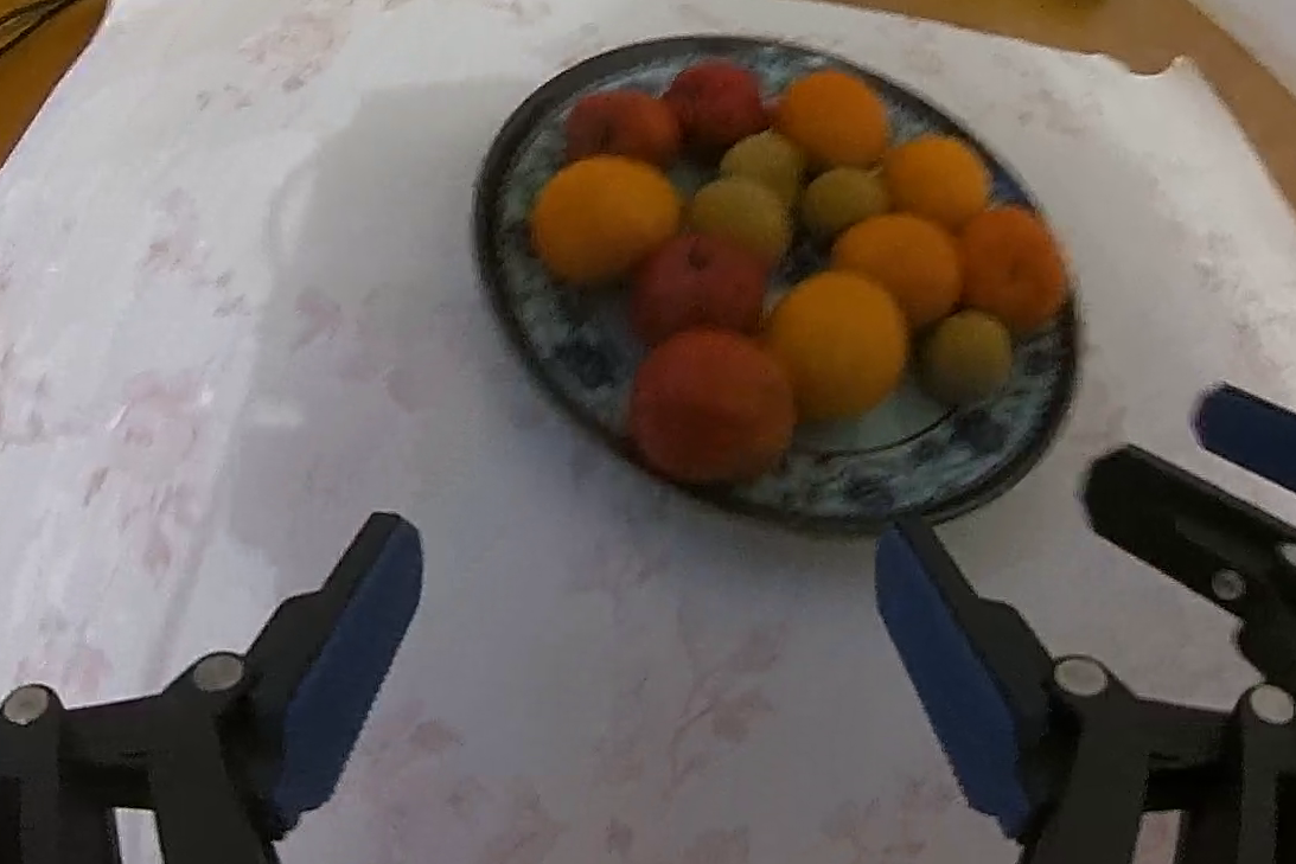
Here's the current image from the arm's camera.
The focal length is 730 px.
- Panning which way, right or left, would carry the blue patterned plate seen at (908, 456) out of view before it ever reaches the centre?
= left
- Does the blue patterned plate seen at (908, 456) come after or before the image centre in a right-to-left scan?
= before
